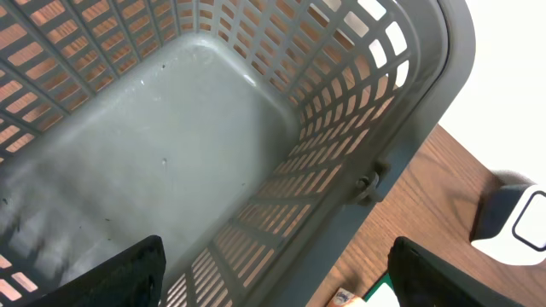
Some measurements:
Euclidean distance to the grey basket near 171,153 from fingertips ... 304 millimetres
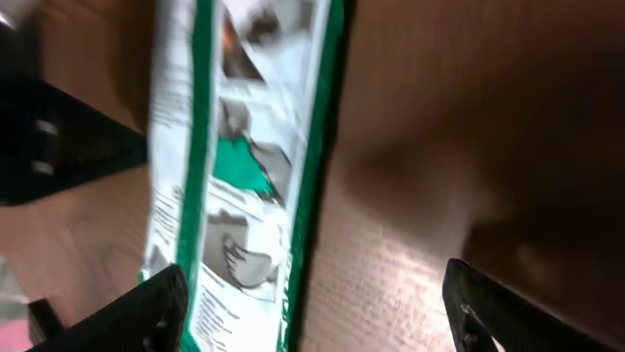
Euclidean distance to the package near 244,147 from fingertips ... 71 millimetres
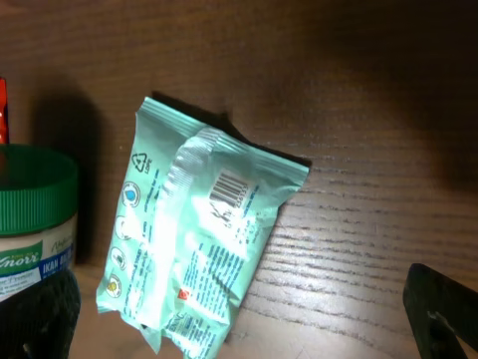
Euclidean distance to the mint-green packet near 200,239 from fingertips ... 56 millimetres
